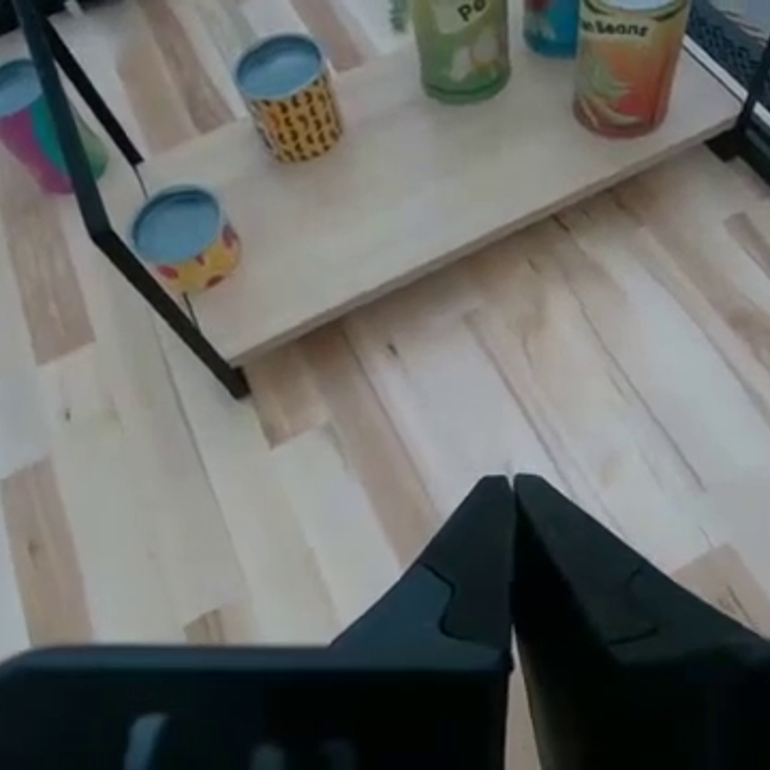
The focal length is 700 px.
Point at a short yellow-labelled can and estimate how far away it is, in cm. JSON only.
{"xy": [185, 236], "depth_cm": 45.1}
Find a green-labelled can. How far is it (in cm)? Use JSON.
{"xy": [480, 35], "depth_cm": 46.3}
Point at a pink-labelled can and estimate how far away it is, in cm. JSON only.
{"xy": [9, 99], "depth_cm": 51.3}
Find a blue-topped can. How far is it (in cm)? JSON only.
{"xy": [559, 35], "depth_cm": 50.3}
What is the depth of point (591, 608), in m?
0.066
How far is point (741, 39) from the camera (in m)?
0.977
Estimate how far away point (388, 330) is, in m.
0.488
